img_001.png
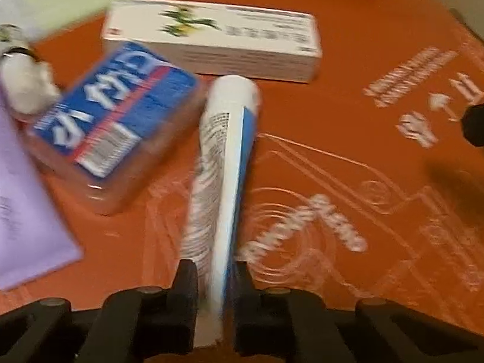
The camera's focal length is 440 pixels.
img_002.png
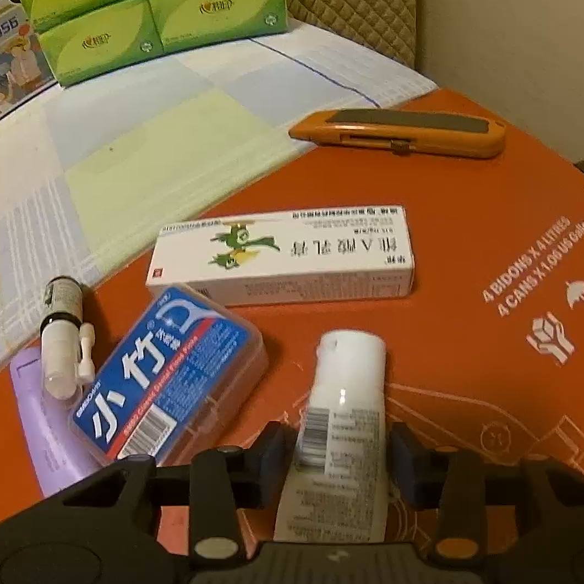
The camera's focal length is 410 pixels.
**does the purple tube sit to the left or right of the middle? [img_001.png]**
Left

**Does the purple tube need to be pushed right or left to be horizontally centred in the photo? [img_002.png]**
Right

